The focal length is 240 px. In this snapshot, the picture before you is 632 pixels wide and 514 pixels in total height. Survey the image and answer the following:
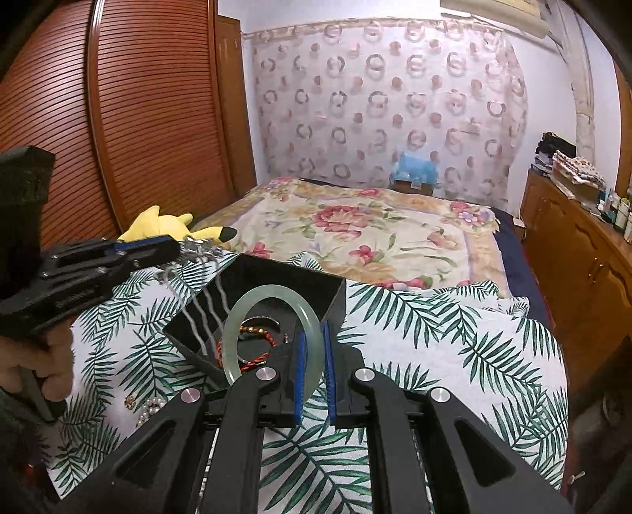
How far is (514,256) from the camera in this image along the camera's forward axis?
0.767 m

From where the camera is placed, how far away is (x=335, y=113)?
1.698 meters

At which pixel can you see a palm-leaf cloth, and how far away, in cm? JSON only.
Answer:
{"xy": [454, 335], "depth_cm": 21.9}

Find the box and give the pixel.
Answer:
(331, 292)

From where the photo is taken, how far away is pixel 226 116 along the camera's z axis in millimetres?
1120

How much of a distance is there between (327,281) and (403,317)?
9.5 centimetres

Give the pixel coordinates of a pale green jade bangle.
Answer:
(268, 295)

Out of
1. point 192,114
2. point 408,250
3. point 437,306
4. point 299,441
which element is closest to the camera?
point 299,441

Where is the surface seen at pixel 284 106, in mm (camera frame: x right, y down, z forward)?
(-265, -1404, 1799)

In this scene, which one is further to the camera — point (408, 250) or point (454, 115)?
point (454, 115)

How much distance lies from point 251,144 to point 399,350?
2.376 m

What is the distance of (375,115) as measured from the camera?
5.240 feet

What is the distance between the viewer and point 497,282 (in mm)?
661

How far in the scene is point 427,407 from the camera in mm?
61

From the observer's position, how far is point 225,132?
45.53 inches

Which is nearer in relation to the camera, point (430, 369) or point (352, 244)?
point (430, 369)

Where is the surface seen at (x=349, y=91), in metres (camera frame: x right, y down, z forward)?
(0.276, -1.384, 1.544)

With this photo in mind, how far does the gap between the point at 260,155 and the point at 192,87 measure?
1359 millimetres

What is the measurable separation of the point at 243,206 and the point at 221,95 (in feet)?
2.212

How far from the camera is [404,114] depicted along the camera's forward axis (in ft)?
4.959
